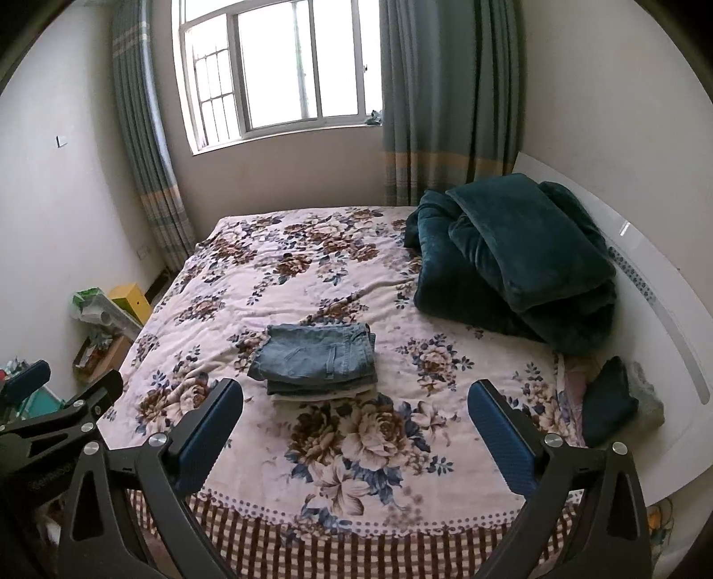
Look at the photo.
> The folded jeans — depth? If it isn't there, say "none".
about 699 mm
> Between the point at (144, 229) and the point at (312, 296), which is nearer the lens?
the point at (312, 296)
